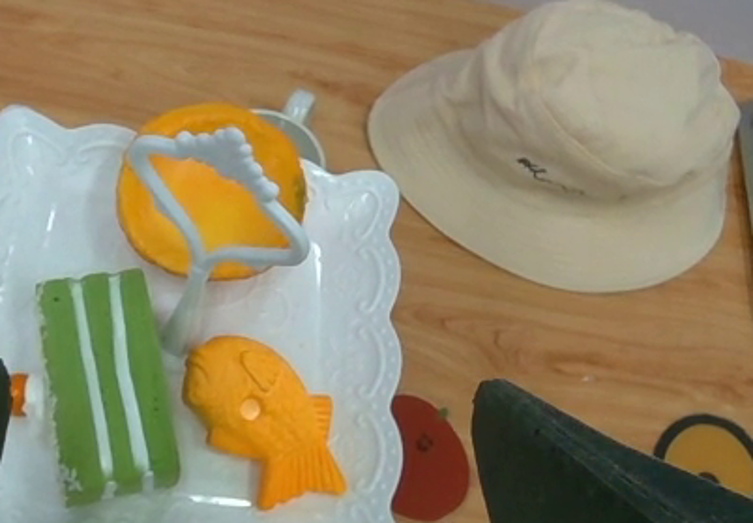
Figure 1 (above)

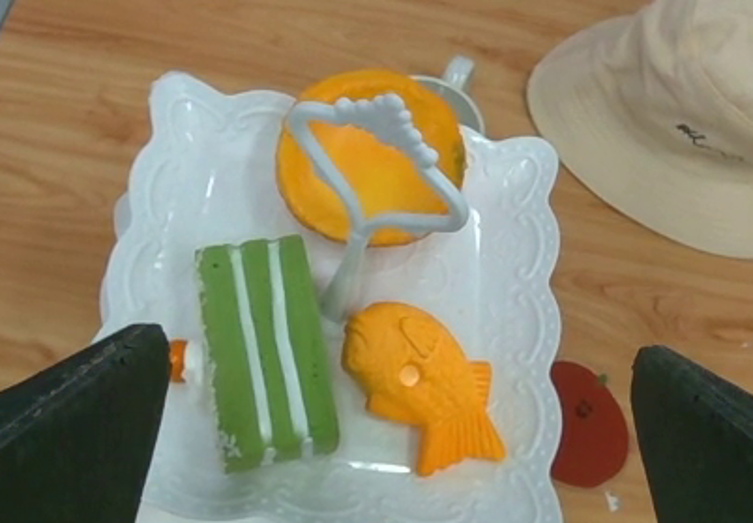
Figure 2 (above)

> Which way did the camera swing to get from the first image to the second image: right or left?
left
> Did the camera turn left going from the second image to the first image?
no
